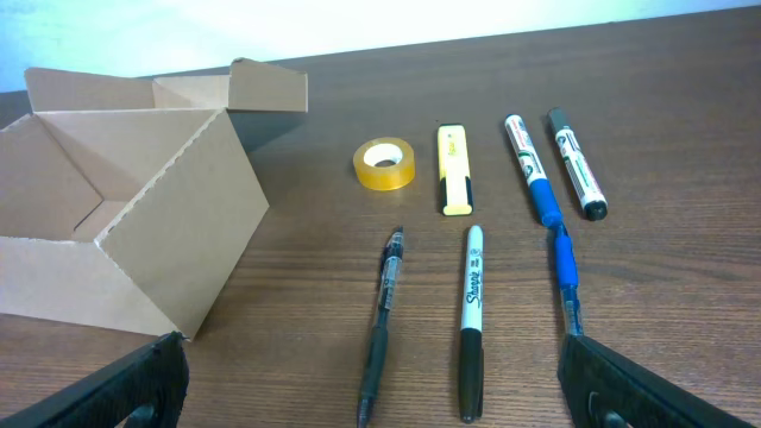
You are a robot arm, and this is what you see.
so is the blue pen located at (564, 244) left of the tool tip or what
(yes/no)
no

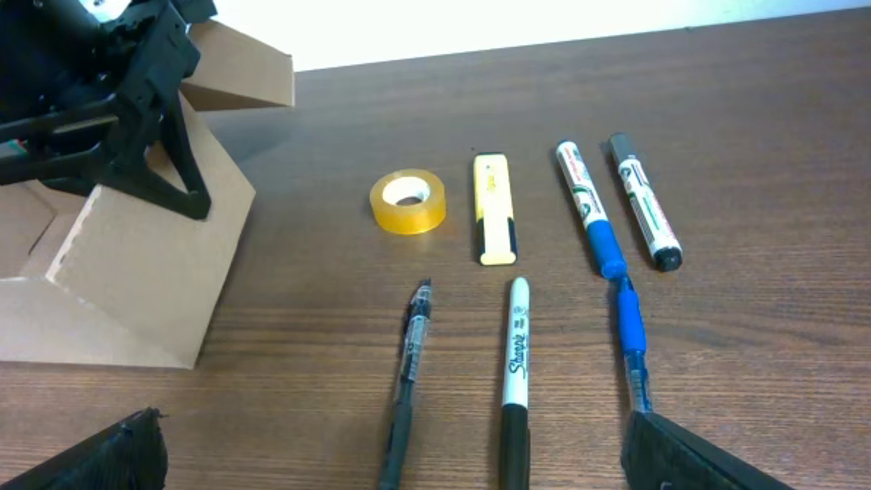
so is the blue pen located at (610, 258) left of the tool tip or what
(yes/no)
no

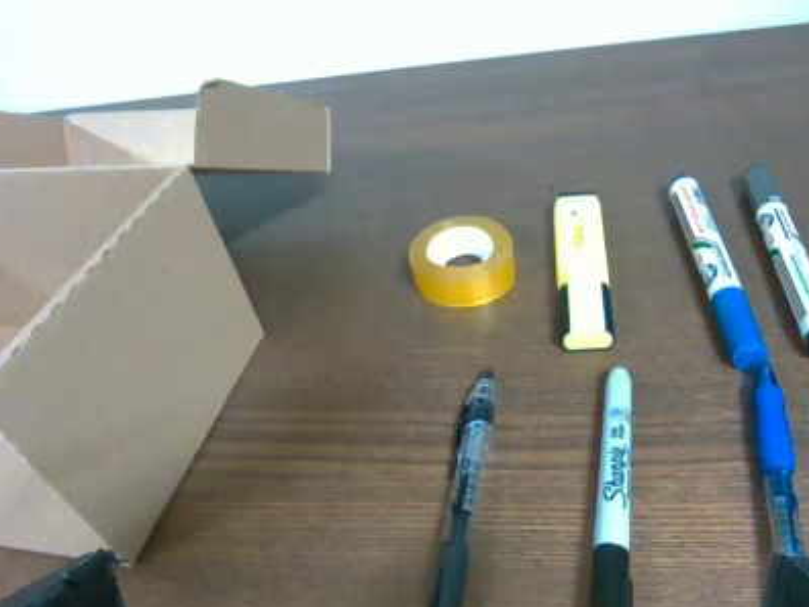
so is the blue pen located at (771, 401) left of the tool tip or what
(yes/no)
no

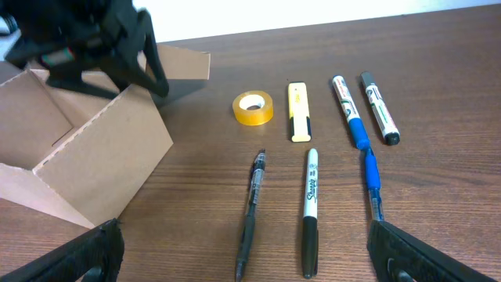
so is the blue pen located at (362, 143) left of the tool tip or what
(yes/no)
no

